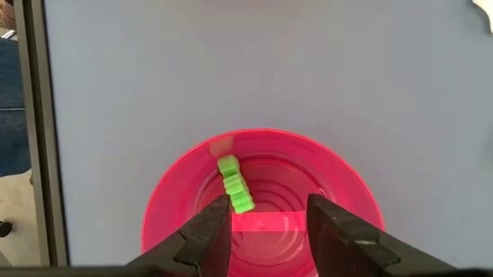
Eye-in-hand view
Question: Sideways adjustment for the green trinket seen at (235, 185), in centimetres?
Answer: Left: 1.5 centimetres

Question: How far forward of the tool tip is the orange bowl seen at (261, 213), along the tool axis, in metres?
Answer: About 0.060 metres

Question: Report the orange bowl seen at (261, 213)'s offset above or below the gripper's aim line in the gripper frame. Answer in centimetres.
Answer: Down: 3.9 centimetres

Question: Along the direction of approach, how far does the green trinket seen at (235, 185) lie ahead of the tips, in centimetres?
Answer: About 5.1 centimetres

